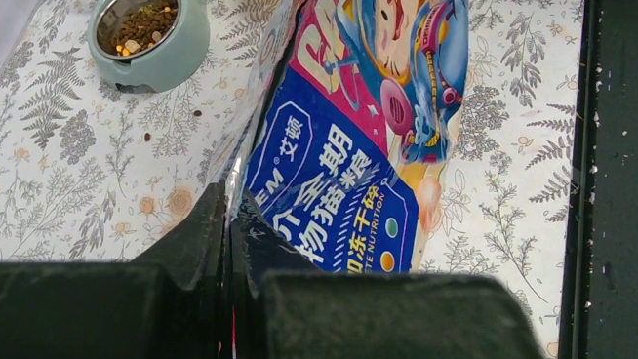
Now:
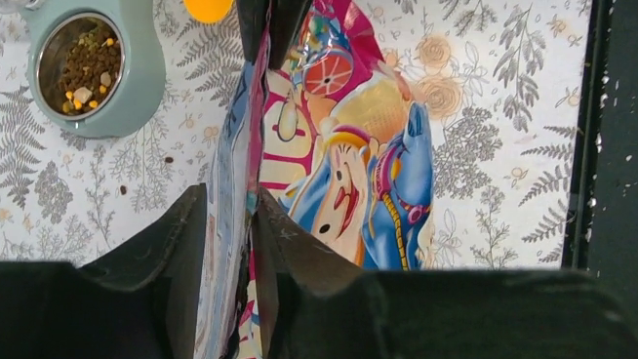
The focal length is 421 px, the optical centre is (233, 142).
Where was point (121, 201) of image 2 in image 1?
[143, 147]
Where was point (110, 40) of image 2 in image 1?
[168, 8]
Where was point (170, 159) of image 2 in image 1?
[198, 113]
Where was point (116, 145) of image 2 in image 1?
[149, 99]
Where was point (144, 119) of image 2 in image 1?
[181, 79]
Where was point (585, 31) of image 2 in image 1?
[579, 34]
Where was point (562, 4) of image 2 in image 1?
[559, 13]
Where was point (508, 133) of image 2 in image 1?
[515, 107]
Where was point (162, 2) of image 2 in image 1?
out of view
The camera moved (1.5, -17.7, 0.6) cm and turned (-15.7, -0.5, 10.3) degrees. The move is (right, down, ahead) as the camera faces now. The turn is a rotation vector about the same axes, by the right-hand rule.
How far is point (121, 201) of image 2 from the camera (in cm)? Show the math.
In image 1: (143, 147)
Lens distortion: small
With the camera's turn undone = (143, 147) rotated by (15.7, 0.5, -10.3) degrees = (136, 46)
Parallax in y = 46 - 201 = -155 px
Pixels from centre = 46 - 142 = -96 px
Depth = (focal length · move down - pixels from centre · move ahead) / parallax = (421 · (-17.7) - (-96) · 0.6) / (-155) = (-7451.7 - (-57.6)) / (-155) = -7394.1 / (-155) = 47.7 cm
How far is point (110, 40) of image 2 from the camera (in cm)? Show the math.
In image 1: (168, 8)
Lens distortion: small
With the camera's turn undone = (168, 8) rotated by (15.7, 0.5, -10.3) degrees = (126, -118)
Parallax in y = -118 - 40 = -158 px
Pixels from centre = -118 - 142 = -260 px
Depth = (focal length · move down - pixels from centre · move ahead) / parallax = (421 · (-17.7) - (-260) · 0.6) / (-158) = (-7451.7 - (-156)) / (-158) = -7295.7 / (-158) = 46.2 cm
